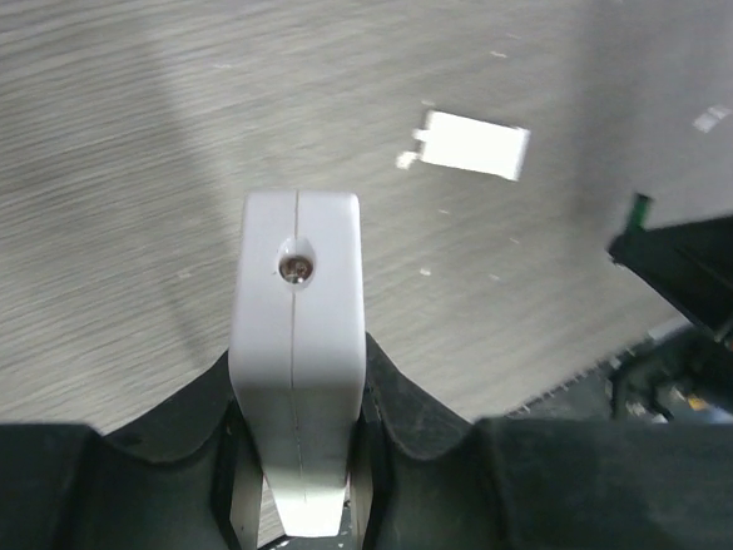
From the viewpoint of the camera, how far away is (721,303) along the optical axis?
10.89 inches

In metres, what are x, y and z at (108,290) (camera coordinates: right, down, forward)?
(-0.105, 0.006, 0.210)

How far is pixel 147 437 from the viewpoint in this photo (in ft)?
0.228

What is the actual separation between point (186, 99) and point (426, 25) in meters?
0.112

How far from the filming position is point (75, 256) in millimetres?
200

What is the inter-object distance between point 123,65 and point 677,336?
422 mm

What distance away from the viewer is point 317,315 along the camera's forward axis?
0.085 meters

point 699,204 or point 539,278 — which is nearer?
point 539,278

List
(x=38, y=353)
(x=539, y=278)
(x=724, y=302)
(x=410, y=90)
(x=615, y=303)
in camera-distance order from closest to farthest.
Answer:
1. (x=38, y=353)
2. (x=410, y=90)
3. (x=724, y=302)
4. (x=539, y=278)
5. (x=615, y=303)

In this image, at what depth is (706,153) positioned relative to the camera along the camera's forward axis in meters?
0.376

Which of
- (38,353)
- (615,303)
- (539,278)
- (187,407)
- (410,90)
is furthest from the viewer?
(615,303)

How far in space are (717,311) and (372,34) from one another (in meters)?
0.210

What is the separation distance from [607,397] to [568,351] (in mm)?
75

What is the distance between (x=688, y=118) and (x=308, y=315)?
355 millimetres

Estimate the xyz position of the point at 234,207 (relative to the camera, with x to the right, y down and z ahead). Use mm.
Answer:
(-56, -29, 225)

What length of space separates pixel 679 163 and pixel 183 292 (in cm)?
32.2

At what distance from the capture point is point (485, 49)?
0.854 ft

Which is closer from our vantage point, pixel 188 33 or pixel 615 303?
pixel 188 33

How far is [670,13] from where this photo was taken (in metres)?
0.313

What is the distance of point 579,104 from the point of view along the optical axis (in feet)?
0.995

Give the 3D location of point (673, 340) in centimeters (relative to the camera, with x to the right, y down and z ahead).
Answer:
(22.9, 4.9, 42.9)

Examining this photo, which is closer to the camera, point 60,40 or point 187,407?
point 187,407

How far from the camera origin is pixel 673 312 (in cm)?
42.7
